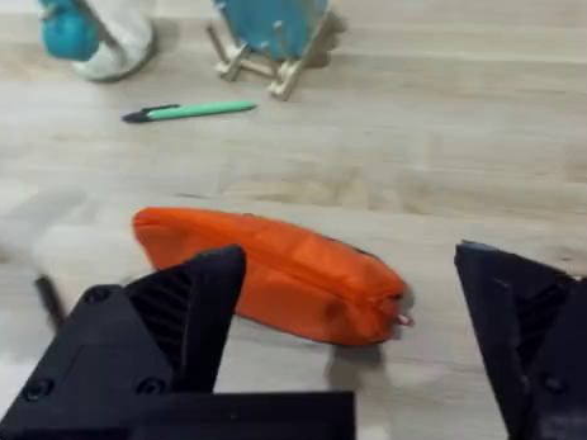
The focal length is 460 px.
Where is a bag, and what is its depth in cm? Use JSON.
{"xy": [265, 274], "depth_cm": 34.9}
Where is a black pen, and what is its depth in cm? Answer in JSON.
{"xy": [50, 298], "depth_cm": 44.1}
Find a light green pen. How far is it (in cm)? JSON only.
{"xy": [190, 113], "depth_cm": 49.9}
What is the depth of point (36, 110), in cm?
52.9
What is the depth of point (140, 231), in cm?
37.1
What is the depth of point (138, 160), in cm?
49.1
